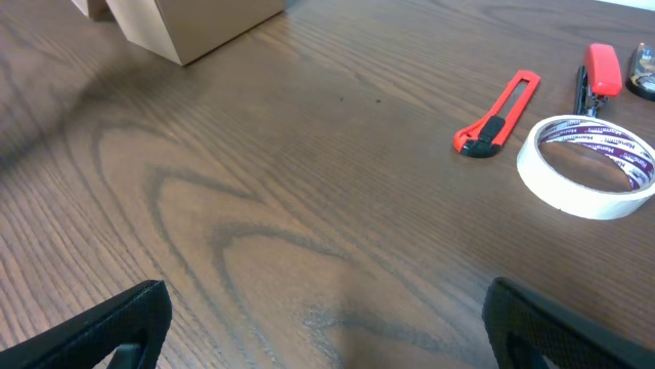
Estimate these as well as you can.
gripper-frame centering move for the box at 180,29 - Left by 16.9 centimeters / up by 7.5 centimeters.
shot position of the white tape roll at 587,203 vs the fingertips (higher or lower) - Higher.
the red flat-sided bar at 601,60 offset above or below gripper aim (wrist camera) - Up by 4.8 centimeters.
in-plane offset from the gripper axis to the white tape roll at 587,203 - Right by 18.6 centimeters / down by 3.9 centimeters.
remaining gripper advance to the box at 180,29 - 34.8 centimeters.
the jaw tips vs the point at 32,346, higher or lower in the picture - Higher.
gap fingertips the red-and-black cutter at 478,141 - 24.1 centimeters.
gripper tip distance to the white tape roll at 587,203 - 23.3 centimeters.
